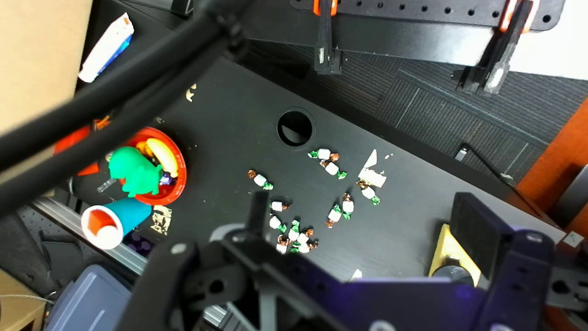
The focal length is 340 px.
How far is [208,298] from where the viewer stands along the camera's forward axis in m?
0.113

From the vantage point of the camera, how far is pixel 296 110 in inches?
26.19

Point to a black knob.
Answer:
(455,274)

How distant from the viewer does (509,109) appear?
4.305 ft

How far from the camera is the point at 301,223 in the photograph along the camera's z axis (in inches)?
28.78

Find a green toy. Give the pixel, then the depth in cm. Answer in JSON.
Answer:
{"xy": [131, 170], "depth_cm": 66.8}

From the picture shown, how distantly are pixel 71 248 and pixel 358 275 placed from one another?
665 millimetres

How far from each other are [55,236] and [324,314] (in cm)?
96.8

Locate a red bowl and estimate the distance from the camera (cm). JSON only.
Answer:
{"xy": [183, 177], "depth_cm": 71.7}

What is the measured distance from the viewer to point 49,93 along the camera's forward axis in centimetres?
71.5

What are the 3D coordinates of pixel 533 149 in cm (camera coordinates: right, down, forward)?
(93.4, -6.6, 133.3)

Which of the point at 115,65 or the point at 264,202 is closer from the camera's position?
the point at 264,202

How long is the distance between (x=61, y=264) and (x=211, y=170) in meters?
0.442

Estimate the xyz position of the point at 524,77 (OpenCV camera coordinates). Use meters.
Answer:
(0.857, -0.334, 1.270)

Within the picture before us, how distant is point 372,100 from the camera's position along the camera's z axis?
4.666 ft

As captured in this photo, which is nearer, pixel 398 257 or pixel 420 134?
pixel 398 257

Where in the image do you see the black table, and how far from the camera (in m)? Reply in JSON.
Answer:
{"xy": [225, 119], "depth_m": 0.705}

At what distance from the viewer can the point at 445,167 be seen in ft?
2.142

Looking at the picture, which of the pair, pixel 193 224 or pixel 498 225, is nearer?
pixel 498 225

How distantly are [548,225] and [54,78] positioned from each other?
3.355 ft

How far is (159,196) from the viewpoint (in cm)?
74.3
